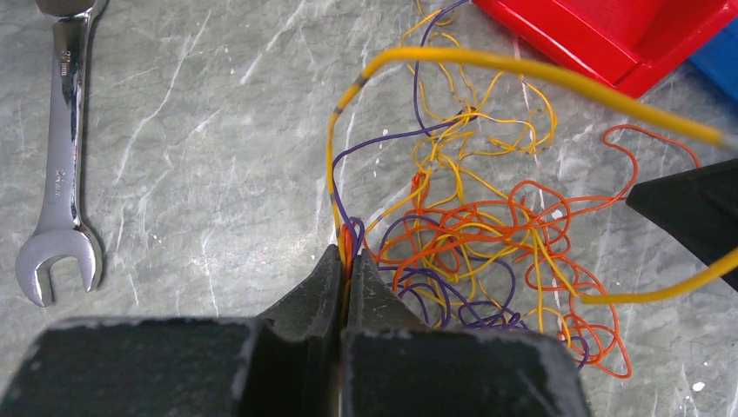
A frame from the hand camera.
Query: gripper has to go left to reach the wrench @ 63,238?
A) No
B) Yes
Result: B
Query: Could you estimate how far the glossy red plastic bin @ 600,48 is from the camera?
A) 41.0 cm
B) 22.3 cm
C) 139.2 cm
D) 75.6 cm
Result: B
Query: The glossy red plastic bin @ 600,48, left or right of the fingertips, and how much?
A) 14.4 cm to the right
B) 14.4 cm to the left
Result: A
